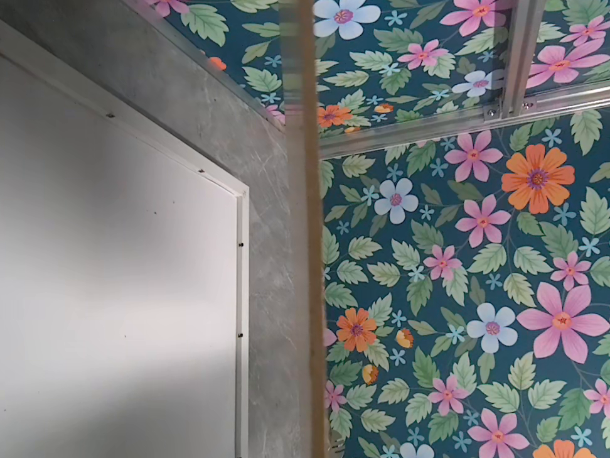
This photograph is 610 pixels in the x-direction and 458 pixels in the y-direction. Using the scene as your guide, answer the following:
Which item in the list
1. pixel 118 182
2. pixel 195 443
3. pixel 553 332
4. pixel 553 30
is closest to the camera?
pixel 118 182

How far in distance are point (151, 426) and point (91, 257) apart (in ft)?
0.51

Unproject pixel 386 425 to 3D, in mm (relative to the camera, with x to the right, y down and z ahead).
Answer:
(168, 381, 822)

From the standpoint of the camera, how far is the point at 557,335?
0.72 m

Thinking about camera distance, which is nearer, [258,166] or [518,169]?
[258,166]

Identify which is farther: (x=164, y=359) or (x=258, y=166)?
(x=258, y=166)

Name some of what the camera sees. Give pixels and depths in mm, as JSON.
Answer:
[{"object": "plain white panel", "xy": [102, 289], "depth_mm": 354}]

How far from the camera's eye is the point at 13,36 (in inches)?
12.83

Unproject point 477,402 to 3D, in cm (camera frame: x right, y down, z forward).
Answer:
(33.1, 31.3, 76.1)

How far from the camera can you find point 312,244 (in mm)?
71

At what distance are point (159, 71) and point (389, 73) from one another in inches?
14.10

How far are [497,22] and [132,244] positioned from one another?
0.53m

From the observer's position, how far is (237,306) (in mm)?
534

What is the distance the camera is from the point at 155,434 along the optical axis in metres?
0.39

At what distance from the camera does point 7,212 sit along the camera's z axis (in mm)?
295

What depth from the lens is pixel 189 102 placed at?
1.739 ft

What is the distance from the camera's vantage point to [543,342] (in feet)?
2.40

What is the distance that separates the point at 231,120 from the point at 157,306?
301 millimetres
